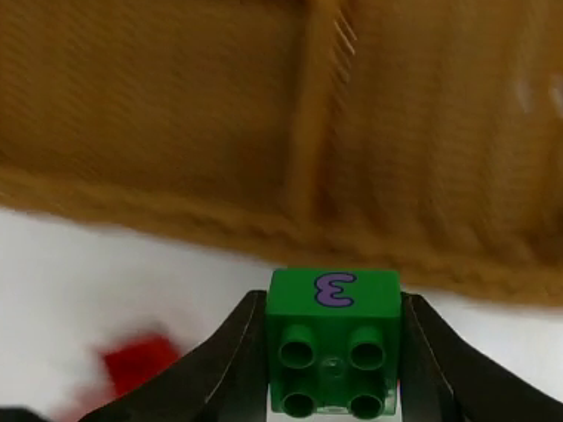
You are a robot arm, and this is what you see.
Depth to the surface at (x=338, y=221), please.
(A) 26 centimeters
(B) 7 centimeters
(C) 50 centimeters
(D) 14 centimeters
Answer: A
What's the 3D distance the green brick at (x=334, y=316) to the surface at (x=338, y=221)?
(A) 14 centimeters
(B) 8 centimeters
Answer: A
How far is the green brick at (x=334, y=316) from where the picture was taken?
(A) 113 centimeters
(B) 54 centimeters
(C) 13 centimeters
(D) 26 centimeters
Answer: C
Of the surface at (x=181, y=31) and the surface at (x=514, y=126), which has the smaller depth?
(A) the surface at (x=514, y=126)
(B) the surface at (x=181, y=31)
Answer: A
